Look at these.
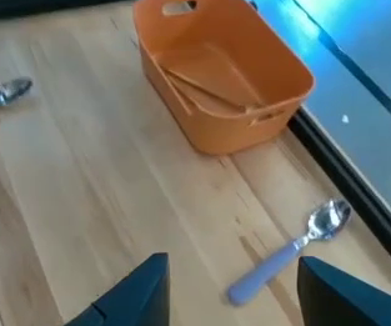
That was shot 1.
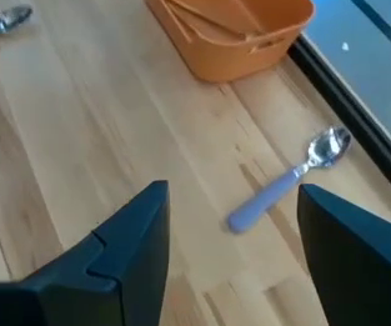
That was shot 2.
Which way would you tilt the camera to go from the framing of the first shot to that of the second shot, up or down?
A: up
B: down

B

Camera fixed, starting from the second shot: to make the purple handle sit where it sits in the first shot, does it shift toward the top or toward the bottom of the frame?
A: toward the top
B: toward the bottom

B

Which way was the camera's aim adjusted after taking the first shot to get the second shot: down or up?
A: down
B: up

A

